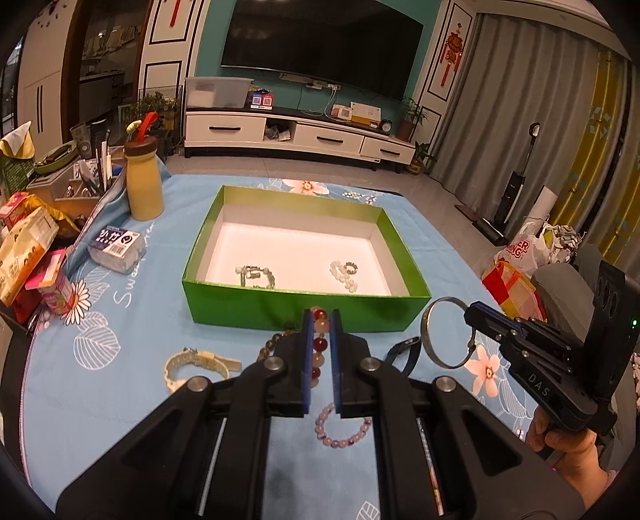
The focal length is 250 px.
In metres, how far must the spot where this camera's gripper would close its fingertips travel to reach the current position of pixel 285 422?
0.149

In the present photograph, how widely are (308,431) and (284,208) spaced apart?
326 mm

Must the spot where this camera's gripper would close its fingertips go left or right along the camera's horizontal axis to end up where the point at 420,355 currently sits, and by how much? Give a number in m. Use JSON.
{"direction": "right", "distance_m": 0.134}

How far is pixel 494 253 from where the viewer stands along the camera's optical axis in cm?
160.5

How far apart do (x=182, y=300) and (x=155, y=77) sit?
2092 mm

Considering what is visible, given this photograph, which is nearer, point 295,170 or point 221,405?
point 221,405

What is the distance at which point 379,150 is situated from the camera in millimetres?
2065

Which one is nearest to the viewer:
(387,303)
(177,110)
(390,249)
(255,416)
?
(255,416)

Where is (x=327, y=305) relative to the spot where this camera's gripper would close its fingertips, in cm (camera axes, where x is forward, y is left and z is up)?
(12.0, -0.7, -1.8)

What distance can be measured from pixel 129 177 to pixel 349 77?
82.31 inches

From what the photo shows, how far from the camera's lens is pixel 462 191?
2.284 m

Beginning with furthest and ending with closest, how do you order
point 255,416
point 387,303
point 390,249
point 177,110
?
point 177,110 → point 390,249 → point 387,303 → point 255,416

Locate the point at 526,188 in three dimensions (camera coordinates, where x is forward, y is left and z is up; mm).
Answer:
(1538, -1823, 577)

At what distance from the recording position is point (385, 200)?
641mm

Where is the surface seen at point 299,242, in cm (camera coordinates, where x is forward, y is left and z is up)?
(40.9, 3.4, 1.9)

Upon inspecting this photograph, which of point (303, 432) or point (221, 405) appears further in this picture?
point (303, 432)

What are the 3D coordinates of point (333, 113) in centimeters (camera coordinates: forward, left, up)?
(195.7, -12.0, 125.6)

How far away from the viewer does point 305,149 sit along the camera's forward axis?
1873 millimetres

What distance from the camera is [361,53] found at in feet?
5.228

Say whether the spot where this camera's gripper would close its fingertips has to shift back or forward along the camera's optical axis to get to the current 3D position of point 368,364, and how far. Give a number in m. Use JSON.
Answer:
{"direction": "back", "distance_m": 0.054}

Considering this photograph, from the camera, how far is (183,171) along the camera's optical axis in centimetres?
142.8

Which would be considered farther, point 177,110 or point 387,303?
point 177,110

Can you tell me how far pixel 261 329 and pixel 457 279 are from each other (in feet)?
1.278

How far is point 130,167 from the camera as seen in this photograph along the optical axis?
0.298 m

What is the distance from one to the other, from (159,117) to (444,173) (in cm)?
290.3

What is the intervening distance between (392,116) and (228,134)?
160.3 cm

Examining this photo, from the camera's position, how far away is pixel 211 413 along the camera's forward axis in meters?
0.062
